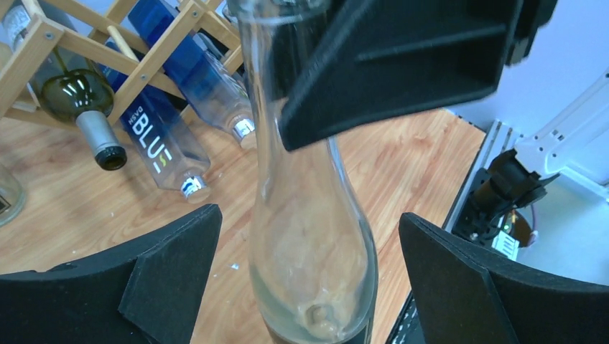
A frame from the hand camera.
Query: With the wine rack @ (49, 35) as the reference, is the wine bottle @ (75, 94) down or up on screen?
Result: Down.
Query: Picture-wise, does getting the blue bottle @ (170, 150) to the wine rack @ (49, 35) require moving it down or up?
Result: Up.
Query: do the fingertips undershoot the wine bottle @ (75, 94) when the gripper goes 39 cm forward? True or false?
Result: False.
